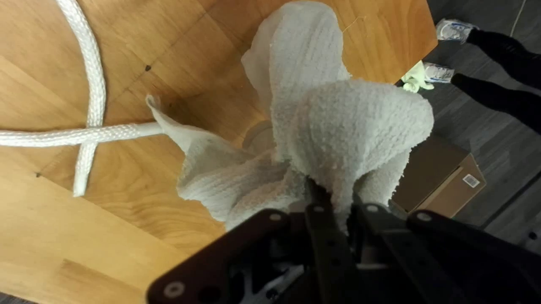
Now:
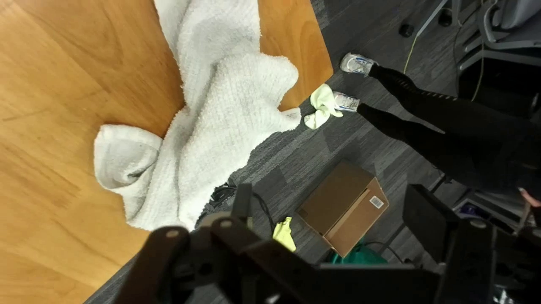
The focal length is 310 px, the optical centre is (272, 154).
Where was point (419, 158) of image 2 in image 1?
[526, 134]
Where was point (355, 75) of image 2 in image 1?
[449, 42]
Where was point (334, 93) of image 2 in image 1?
[424, 64]
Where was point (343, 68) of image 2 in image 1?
[437, 36]
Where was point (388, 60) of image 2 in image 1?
[491, 22]
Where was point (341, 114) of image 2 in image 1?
[432, 86]
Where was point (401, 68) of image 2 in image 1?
[508, 30]
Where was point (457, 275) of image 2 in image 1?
on the gripper
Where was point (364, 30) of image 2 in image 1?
out of view
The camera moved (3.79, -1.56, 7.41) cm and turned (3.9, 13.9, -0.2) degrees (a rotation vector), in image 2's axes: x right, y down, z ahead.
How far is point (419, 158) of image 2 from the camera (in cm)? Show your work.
Same point in image 1: (526, 134)
Lens distortion: small
Corrected for the turn = (526, 134) rotated by (-3.9, -13.9, 0.2) degrees = (419, 157)
Parallax in y = 157 − 158 = -1 px, too small to triangulate
Depth ≈ 260.2 cm
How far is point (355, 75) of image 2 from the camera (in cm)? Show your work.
Same point in image 1: (449, 42)
Lens distortion: small
Corrected for the turn = (449, 42) rotated by (-3.9, -13.9, 0.2) degrees = (358, 75)
Parallax in x = 358 − 355 = 3 px, too small to triangulate
Depth ≈ 174.6 cm
